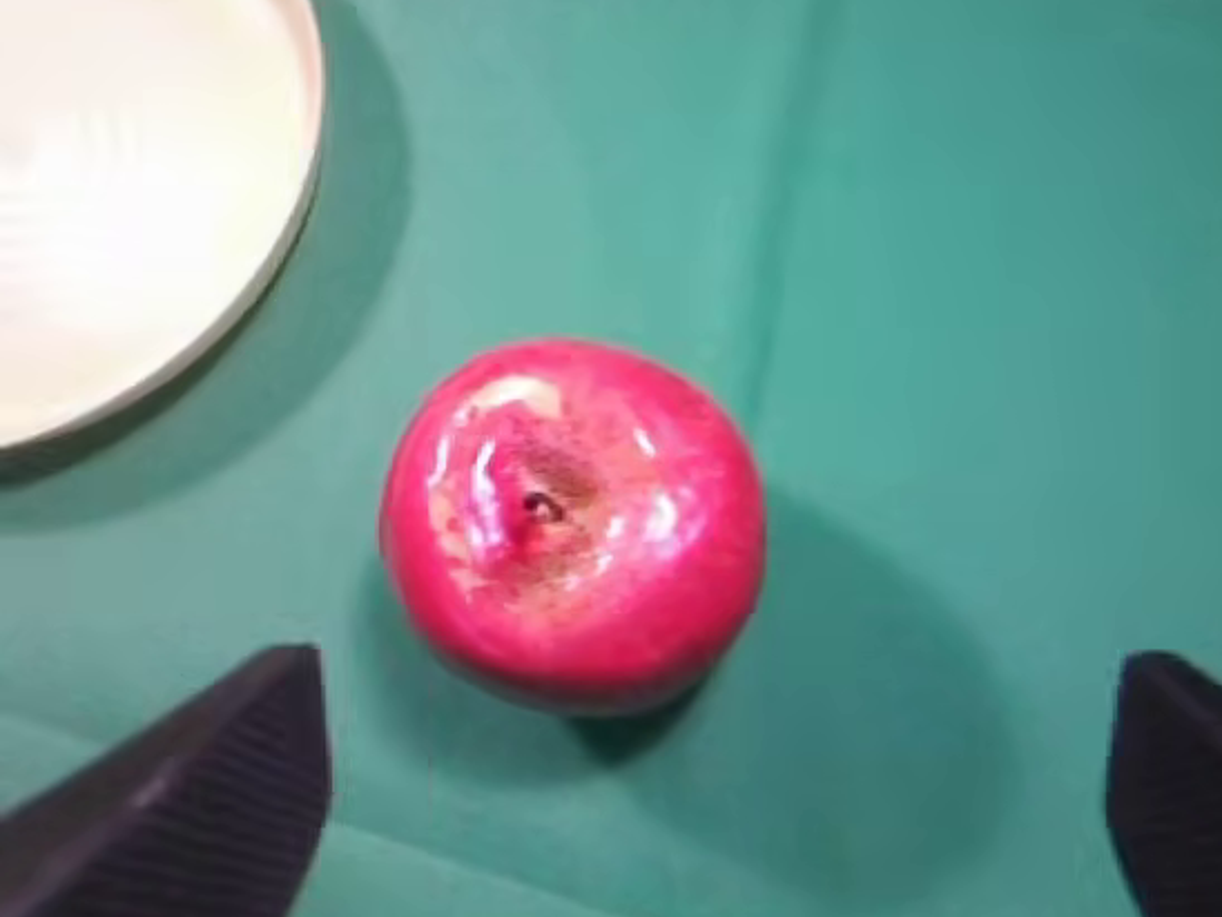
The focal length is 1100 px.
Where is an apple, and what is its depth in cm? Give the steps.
Location: (576, 523)
Edges: (396, 454), (754, 597)
Size in the image = √((754 - 396)² + (597 - 454)²) = 386 px
True size ≈ 7.5 cm
Depth = focal length × true size / size in the image = 1100 × 7.5 / 386 = 21.4 cm
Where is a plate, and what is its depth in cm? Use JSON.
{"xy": [110, 148], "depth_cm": 31.1}
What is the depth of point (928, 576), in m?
0.265
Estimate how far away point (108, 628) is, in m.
0.274
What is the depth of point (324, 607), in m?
0.272
